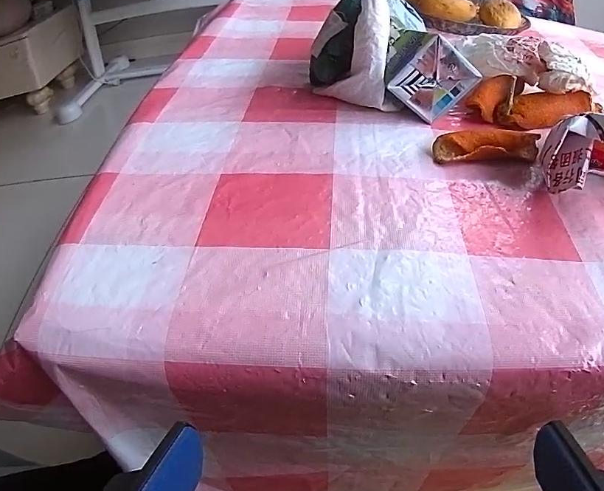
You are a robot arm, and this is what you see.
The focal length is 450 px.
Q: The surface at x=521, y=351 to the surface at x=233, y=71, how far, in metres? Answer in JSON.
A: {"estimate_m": 0.277}
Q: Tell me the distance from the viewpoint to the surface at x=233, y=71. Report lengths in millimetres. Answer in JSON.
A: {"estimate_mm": 321}
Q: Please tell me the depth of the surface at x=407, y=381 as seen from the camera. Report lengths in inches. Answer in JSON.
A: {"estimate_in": 5.6}
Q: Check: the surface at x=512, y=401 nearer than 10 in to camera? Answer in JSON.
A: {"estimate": true}
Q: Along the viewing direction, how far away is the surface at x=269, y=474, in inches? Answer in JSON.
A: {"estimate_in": 8.5}
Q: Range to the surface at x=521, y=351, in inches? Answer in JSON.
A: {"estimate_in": 5.5}
